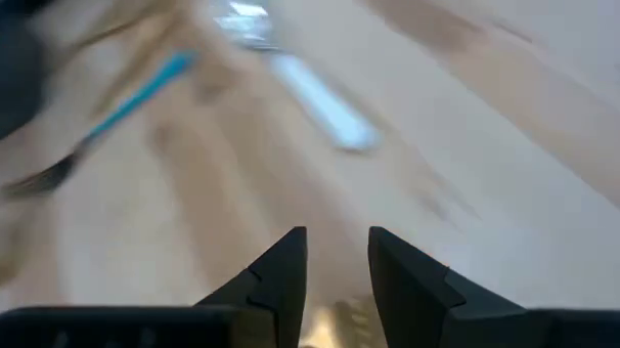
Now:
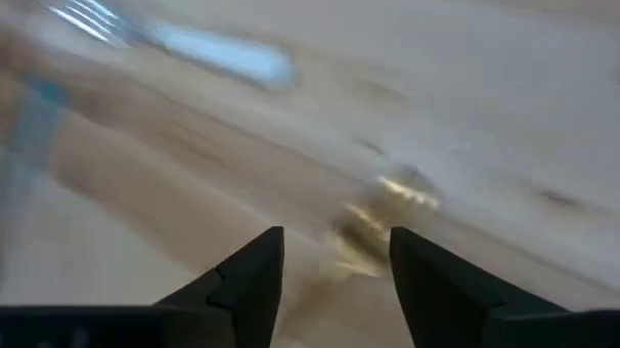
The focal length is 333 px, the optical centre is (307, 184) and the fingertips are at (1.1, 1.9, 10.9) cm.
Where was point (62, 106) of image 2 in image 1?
[186, 76]
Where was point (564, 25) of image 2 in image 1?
out of view
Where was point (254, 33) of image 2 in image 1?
[355, 94]
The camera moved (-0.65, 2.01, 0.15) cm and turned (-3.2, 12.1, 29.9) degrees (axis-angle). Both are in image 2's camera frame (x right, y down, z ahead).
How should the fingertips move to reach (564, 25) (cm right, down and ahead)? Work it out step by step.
Match in image 1: out of view, so can't triangulate
Depth ≈ 14.3 cm
Right of the camera ≈ 11.2 cm
Down from the camera ≈ -6.9 cm
From the fingertips = (right, down, depth) − fingertips = (11.2, -6.9, 14.3) − (1.1, 1.9, 10.9) = (10.1, -8.8, 3.4) cm
Between the fingers? no
